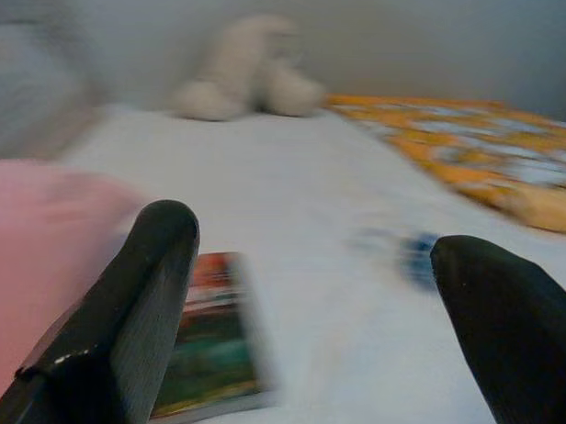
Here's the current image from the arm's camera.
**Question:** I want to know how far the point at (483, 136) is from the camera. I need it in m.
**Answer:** 1.045 m.

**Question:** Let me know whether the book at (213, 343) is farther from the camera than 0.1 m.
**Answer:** Yes.

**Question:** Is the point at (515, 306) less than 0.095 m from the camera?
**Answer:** Yes.

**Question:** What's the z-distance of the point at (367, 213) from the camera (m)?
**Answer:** 0.620 m.

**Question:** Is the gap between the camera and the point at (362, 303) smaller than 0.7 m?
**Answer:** Yes.

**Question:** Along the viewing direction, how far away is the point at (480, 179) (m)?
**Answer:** 0.708 m.

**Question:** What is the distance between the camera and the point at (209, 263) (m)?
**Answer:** 0.453 m.

